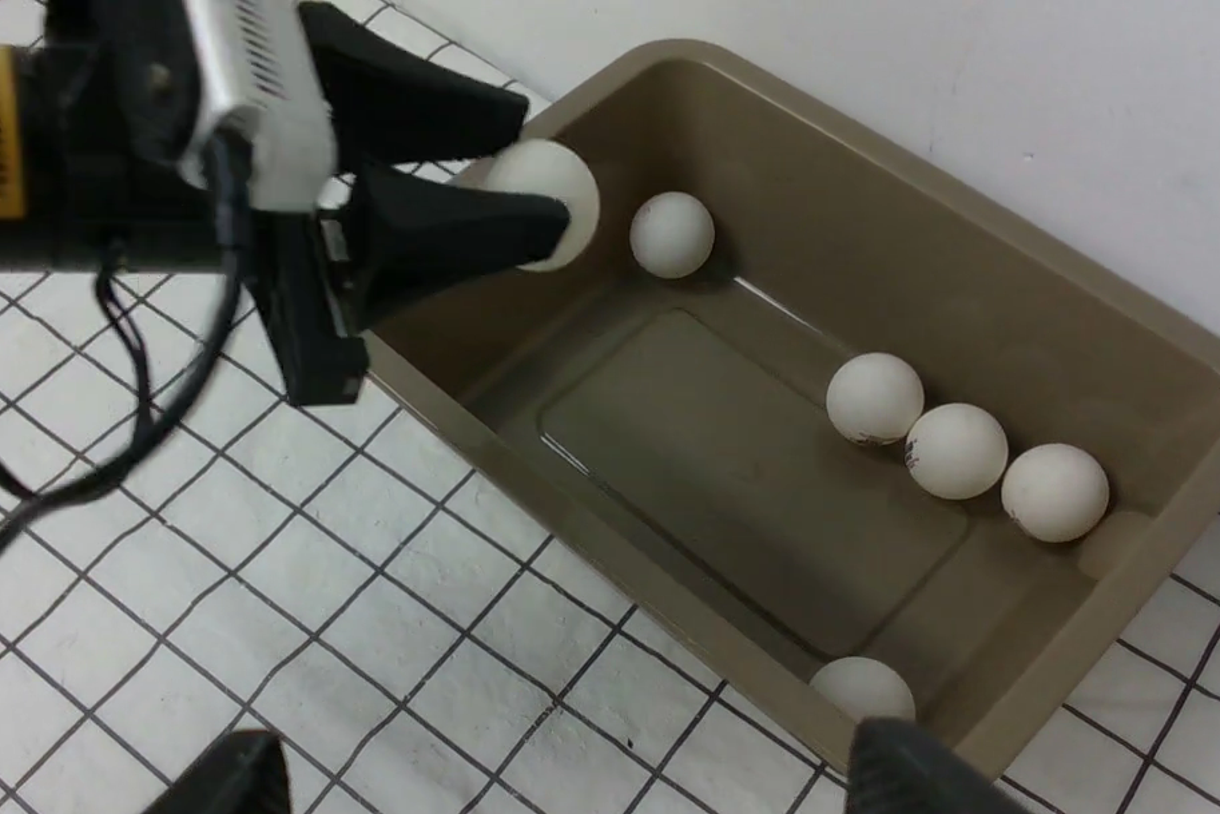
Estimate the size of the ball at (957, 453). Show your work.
Actual size ≈ 3.9 cm
Opposite edges: (957, 404), (957, 499)
Size in the image = 499 − 404 = 95 px
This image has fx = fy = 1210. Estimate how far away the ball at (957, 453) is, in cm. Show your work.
Distance from the camera = focal length × actual size ÷ size in the image = 1210 × 3.9 ÷ 95 = 49.7 cm
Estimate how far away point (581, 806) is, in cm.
45.5
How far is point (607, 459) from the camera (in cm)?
53.7
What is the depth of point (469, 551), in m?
0.512
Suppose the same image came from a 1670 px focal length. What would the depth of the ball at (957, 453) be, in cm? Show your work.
Distance from the camera = focal length × actual size ÷ size in the image = 1670 × 3.9 ÷ 95 = 68.6 cm
